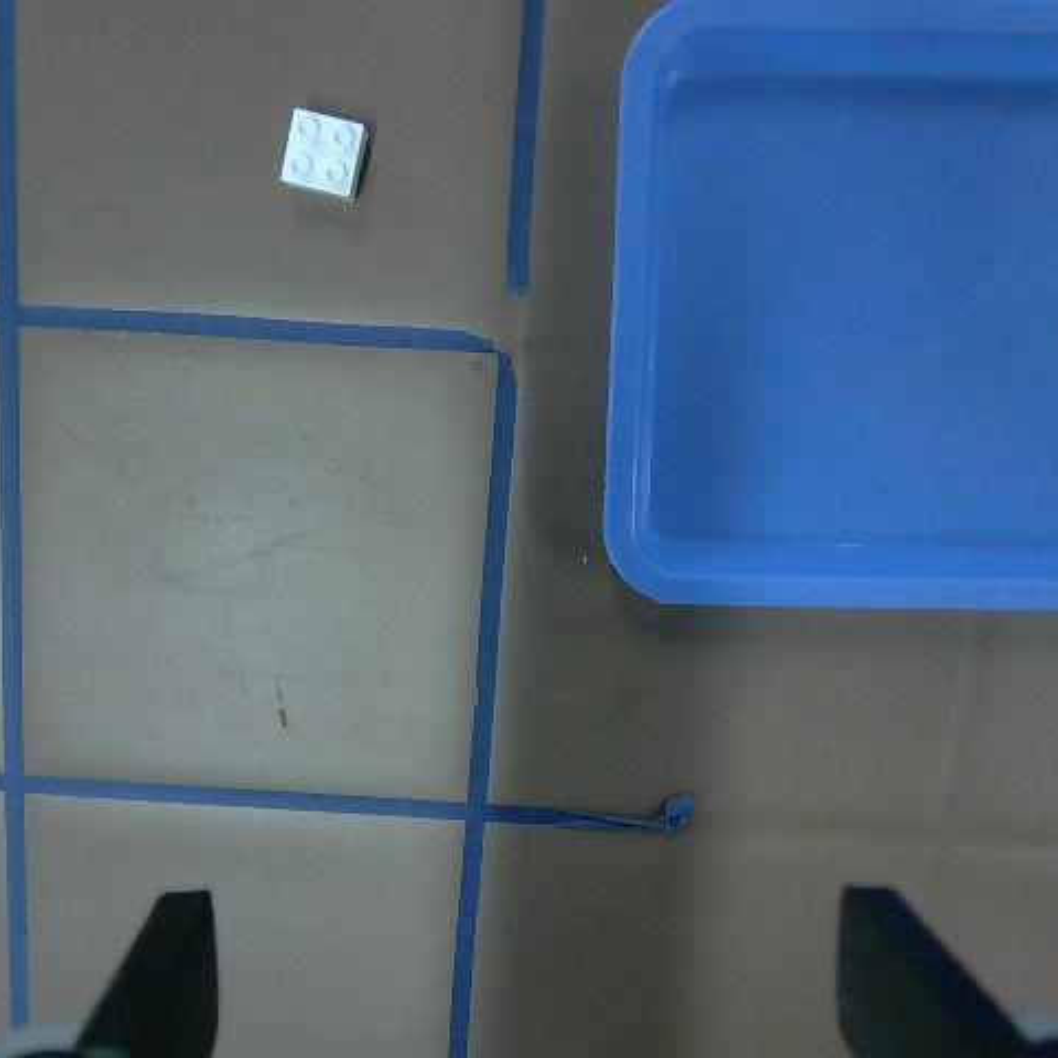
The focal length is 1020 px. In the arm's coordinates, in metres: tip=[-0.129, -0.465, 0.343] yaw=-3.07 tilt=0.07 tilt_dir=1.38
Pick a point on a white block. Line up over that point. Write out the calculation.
White block: at (322, 164)
Where the gripper would land: (492, 525)
Offset right in the picture ≈ -0.076 m
Offset up in the picture ≈ 0.169 m
Picture right, in the arm's axes = (cos(yaw), sin(yaw)) = (cos(-3.07), sin(-3.07)) = (-0.997, -0.072)
Picture up, in the arm's axes = (-sin(yaw), cos(yaw)) = (0.072, -0.997)
Move = offset right · picture right + offset up · picture up = -0.076 · (-0.997, -0.072) + 0.169 · (0.072, -0.997) = (0.088, -0.163) m
Goal = tip + move = (-0.129, -0.465) + (0.088, -0.163) = (-0.041, -0.628) m
Distance to move = √(0.088² + (-0.163)²) = 0.185 m
Lined up to begin with (within 0.02 m)? 0.185 ≥ 0.02, so no
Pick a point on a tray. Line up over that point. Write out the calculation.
Tray: at (880, 380)
Where the gripper would land: (492, 525)
Offset right in the picture ≈ 0.184 m
Offset up in the picture ≈ 0.069 m
Picture right, in the arm's axes = (cos(yaw), sin(yaw)) = (cos(-3.07), sin(-3.07)) = (-0.997, -0.072)
Picture up, in the arm's axes = (-sin(yaw), cos(yaw)) = (0.072, -0.997)
Move = offset right · picture right + offset up · picture up = 0.184 · (-0.997, -0.072) + 0.069 · (0.072, -0.997) = (-0.178, -0.082) m
Goal = tip + move = (-0.129, -0.465) + (-0.178, -0.082) = (-0.307, -0.547) m
Distance to move = √((-0.178)² + (-0.082)²) = 0.196 m
Lined up to begin with (within 0.02 m)? 0.196 ≥ 0.02, so no
